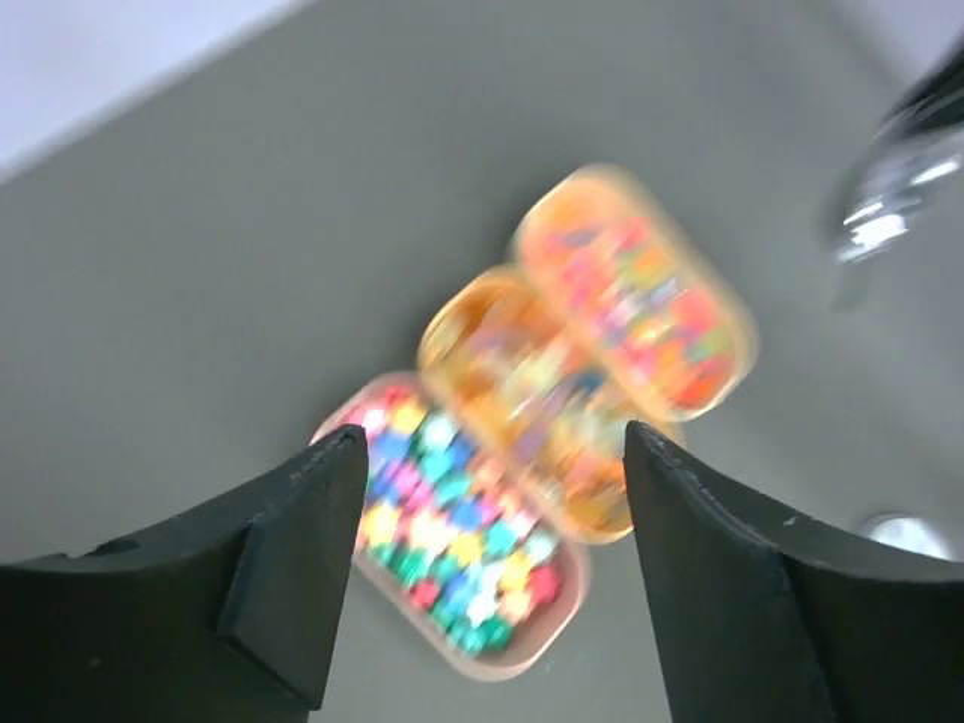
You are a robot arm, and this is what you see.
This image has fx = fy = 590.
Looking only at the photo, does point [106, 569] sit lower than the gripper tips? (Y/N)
Y
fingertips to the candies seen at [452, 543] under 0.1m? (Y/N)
N
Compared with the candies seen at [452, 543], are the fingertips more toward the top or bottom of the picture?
top
